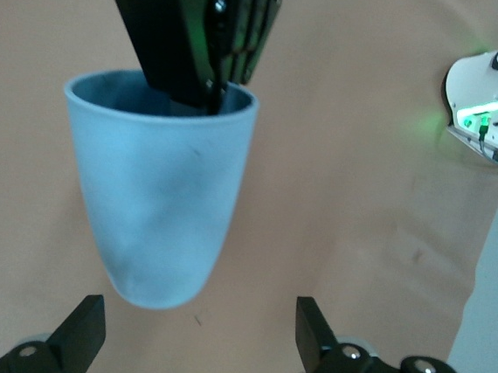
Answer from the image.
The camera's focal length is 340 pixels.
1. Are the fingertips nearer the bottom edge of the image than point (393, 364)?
no
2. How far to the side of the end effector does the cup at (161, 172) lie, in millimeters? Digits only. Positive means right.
-12
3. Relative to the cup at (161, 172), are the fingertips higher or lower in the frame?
lower
